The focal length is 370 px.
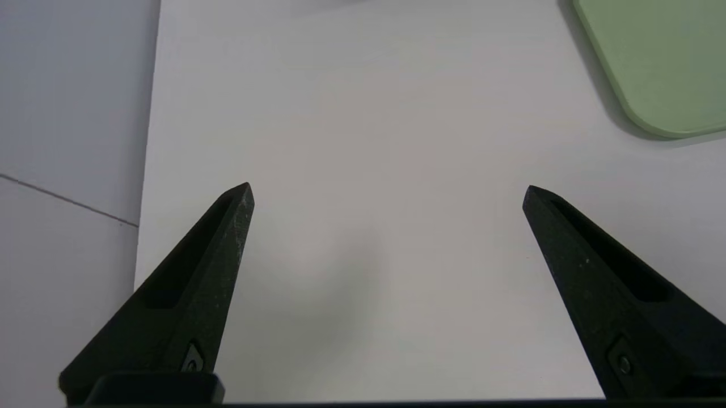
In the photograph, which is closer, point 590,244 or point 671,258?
point 590,244

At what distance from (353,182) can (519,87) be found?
163 millimetres

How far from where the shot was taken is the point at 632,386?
0.248 feet

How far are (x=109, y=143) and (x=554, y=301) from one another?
39.6 cm

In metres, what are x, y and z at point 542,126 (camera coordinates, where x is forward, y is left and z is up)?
(0.294, -0.146, 0.065)

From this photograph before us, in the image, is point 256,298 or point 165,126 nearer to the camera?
point 256,298

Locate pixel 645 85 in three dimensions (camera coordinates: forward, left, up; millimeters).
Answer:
(288, -226, 96)

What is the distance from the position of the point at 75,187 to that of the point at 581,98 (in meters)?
0.417

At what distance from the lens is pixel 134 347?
65mm

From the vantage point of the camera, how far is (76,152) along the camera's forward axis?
29.8 centimetres

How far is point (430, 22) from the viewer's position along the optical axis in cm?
35.3

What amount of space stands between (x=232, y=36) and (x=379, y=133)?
213mm

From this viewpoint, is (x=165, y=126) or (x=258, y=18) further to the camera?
(x=258, y=18)

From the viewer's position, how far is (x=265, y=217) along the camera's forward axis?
312 millimetres

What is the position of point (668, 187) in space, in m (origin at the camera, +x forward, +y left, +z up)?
(0.261, -0.221, 0.013)

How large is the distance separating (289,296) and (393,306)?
81 millimetres

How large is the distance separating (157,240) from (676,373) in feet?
1.158

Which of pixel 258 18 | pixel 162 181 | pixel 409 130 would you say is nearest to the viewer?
pixel 409 130

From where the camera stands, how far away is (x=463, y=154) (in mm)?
299

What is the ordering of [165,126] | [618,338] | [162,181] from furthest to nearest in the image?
1. [165,126]
2. [162,181]
3. [618,338]

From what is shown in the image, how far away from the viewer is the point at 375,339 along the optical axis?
0.262 m

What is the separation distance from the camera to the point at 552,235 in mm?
107

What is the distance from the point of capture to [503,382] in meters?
0.238
